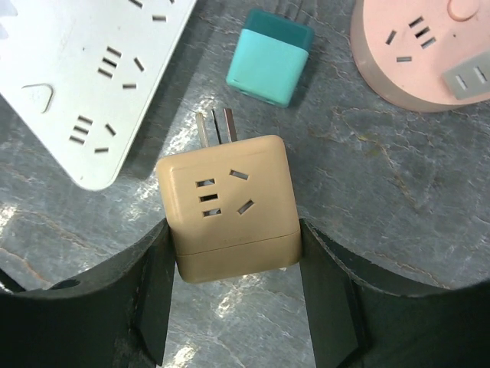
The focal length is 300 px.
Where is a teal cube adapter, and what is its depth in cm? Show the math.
Location: (269, 57)
Opposite edges: (255, 97), (284, 17)
Apparent size = √((284 − 255)² + (97 − 17)²) = 85 px
Physical size ≈ 4.6 cm
Distance from the camera = focal length × physical size / apparent size = 300 × 4.6 / 85 = 16.2 cm
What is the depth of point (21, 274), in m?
0.237
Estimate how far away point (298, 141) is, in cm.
20.0
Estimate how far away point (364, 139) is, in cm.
19.4
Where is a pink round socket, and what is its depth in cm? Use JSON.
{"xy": [421, 54], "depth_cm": 15.8}
